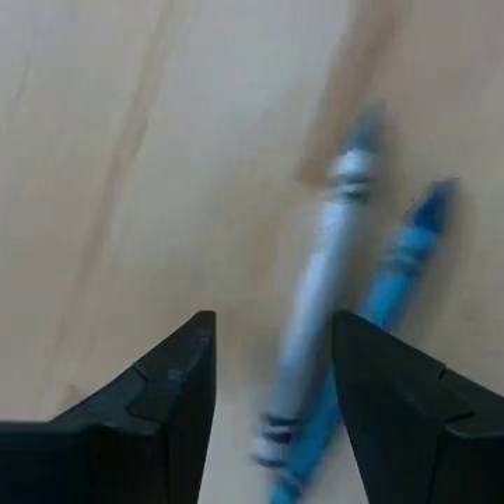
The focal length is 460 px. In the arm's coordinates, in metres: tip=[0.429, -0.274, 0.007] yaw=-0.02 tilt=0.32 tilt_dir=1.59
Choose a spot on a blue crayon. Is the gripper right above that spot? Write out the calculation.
Blue crayon: pixel (392, 287)
Where the gripper would land: (277, 327)
Offset right in the picture ~ 0.028 m
Offset up in the picture ~ 0.011 m
Picture right, in the arm's axes = (cos(yaw), sin(yaw)) = (cos(-0.02), sin(-0.02)) = (1.000, -0.020)
Picture up, in the arm's axes = (-sin(yaw), cos(yaw)) = (0.020, 1.000)
Move = offset right * picture right + offset up * picture up = 0.028 * (1.000, -0.020) + 0.011 * (0.020, 1.000) = (0.028, 0.010) m
New position = tip + move = (0.429, -0.274) + (0.028, 0.010) = (0.457, -0.264) m
Distance to move = sqrt(0.028**2 + 0.010**2) = 0.030 m
Lined up (within 0.02 m)? 0.030 >= 0.02, so no
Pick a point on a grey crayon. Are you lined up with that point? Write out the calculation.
Grey crayon: pixel (317, 301)
Where the gripper would land: (277, 327)
Offset right in the picture ~ 0.009 m
Offset up in the picture ~ 0.007 m
Picture right, in the arm's axes = (cos(yaw), sin(yaw)) = (cos(-0.02), sin(-0.02)) = (1.000, -0.020)
Picture up, in the arm's axes = (-sin(yaw), cos(yaw)) = (0.020, 1.000)
Move = offset right * picture right + offset up * picture up = 0.009 * (1.000, -0.020) + 0.007 * (0.020, 1.000) = (0.009, 0.007) m
New position = tip + move = (0.429, -0.274) + (0.009, 0.007) = (0.438, -0.267) m
Distance to move = sqrt(0.009**2 + 0.007**2) = 0.011 m
Lined up (within 0.02 m)? 0.011 < 0.02, so yes
